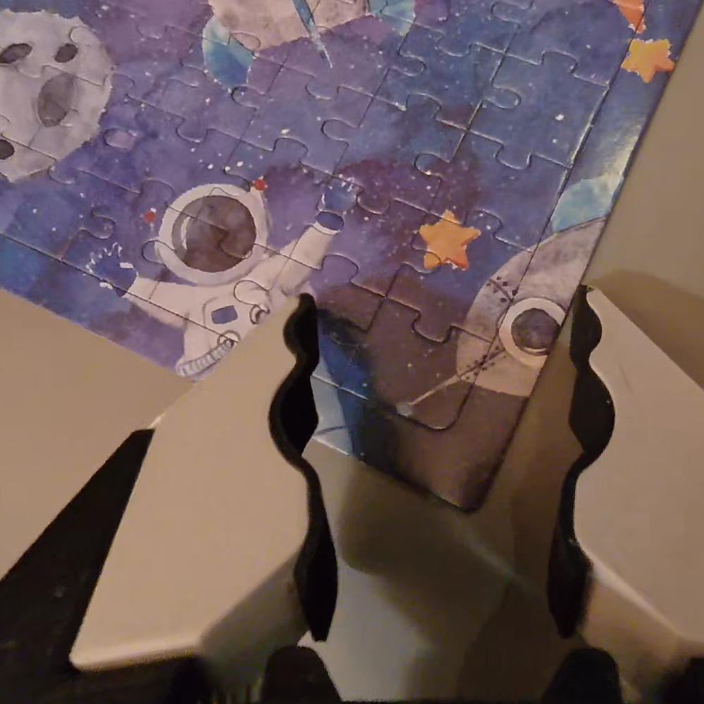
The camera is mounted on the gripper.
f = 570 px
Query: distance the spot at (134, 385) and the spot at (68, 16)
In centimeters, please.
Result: 12.8
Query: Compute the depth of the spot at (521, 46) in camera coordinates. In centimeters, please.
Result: 16.3
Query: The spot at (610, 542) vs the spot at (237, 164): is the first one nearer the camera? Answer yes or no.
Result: yes
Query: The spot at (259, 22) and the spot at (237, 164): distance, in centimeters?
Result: 4.9
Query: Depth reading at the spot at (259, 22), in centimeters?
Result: 18.8
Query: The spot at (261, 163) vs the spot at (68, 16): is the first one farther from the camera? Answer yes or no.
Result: no
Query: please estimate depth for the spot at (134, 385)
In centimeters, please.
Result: 17.0
